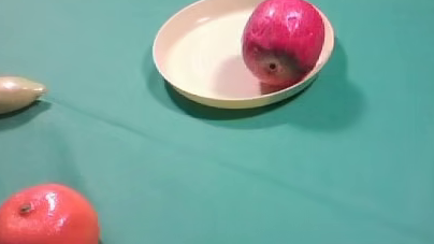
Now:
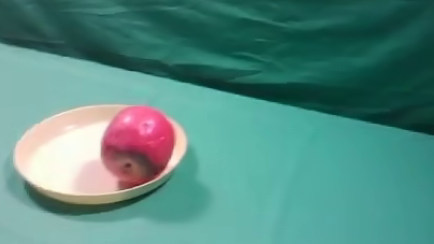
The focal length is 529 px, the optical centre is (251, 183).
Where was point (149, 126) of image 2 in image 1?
[296, 19]
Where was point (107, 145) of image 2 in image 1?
[251, 43]
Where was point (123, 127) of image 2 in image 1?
[267, 22]
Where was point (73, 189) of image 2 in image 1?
[213, 92]
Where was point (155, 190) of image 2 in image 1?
[301, 93]
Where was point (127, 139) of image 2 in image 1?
[272, 36]
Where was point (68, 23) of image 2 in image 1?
out of view
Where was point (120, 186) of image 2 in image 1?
[264, 89]
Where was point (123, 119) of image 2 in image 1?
[267, 12]
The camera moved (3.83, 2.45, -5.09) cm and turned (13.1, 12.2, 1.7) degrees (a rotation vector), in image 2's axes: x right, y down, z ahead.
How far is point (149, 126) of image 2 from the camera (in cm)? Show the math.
In image 1: (296, 19)
Lens distortion: small
Without the rotation = (296, 19) rotated by (-13.1, -12.2, -1.7) degrees = (180, 145)
Shift in x = 180 − 149 = 31 px
Pixels from centre = 180 − 251 = -71 px
Depth = (focal length × move right − pixels from centre × move ahead) / shift = (529 × 3.83 − (-71) × (-5.09)) / 31 = (2026.07 − 361.39) / 31 = 1664.68 / 31 = 53.7 cm
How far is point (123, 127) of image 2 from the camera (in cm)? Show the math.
In image 1: (267, 22)
Lens distortion: small
Without the rotation = (267, 22) rotated by (-13.1, -12.2, -1.7) degrees = (152, 148)
Shift in x = 152 − 123 = 29 px
Pixels from centre = 152 − 251 = -99 px
Depth = (focal length × move right − pixels from centre × move ahead) / shift = (529 × 3.83 − (-99) × (-5.09)) / 29 = (2026.07 − 503.91) / 29 = 1522.16 / 29 = 52.5 cm
